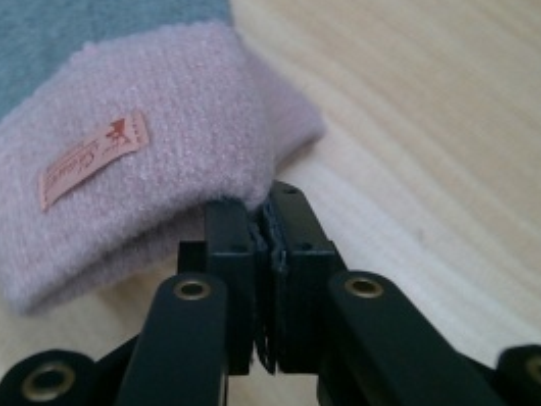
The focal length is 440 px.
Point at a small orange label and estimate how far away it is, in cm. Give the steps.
Position in the image: (117, 139)
Edges: (39, 190), (144, 123)
Size in pixels = sqrt((144 - 39)^2 + (190 - 123)^2) = 125 px
Actual size: about 2.9 cm
Depth = focal length * actual size / size in pixels = 440 * 2.9 / 125 = 10.2 cm
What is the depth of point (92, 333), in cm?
14.7
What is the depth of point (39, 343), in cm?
14.5
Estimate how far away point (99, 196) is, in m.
0.095
